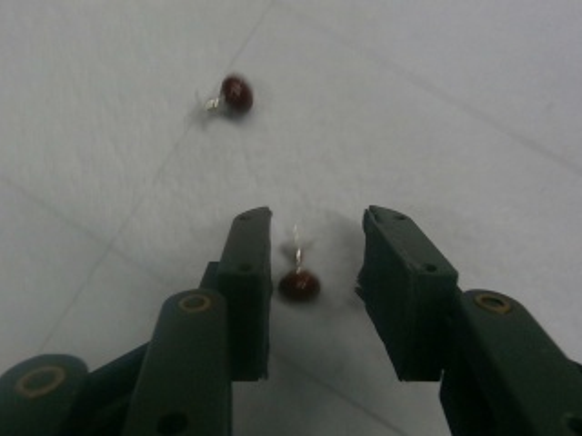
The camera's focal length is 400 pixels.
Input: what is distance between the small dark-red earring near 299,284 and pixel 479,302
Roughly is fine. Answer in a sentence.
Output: I'd say 0.05 m.
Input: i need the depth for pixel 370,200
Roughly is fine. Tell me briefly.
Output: Estimated at 0.12 m.
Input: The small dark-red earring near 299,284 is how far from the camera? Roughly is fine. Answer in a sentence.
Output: I'd say 0.11 m.
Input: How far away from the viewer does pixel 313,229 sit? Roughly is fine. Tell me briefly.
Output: Depth: 0.12 m.
